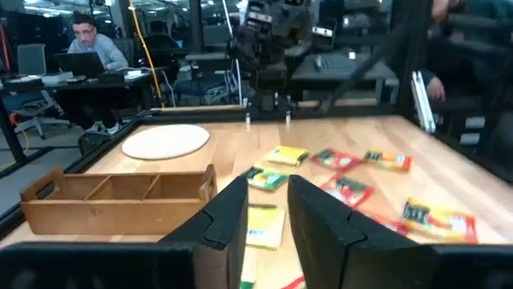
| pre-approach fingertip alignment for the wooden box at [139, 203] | left: 0.138 m, down: 0.132 m |
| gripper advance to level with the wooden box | 0.196 m |
